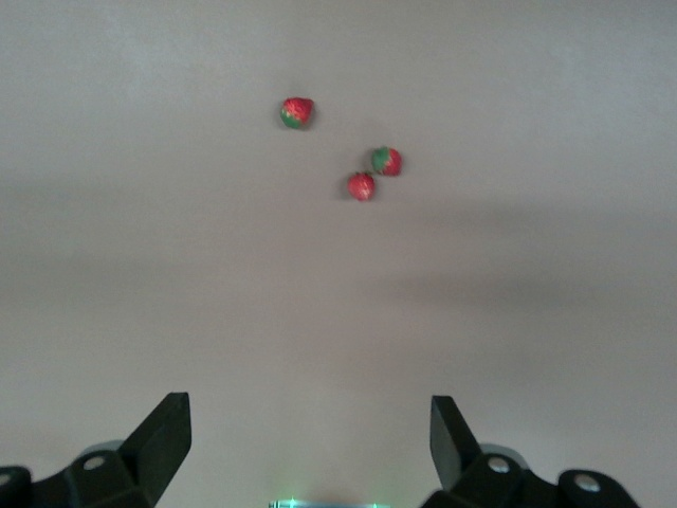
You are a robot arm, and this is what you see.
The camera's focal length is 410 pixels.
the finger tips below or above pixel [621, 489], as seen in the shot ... above
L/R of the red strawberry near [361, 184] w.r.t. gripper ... right
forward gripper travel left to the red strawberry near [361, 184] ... 309 millimeters
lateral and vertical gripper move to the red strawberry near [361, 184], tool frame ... right: 36 millimeters, up: 104 millimeters
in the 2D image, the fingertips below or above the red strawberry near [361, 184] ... below
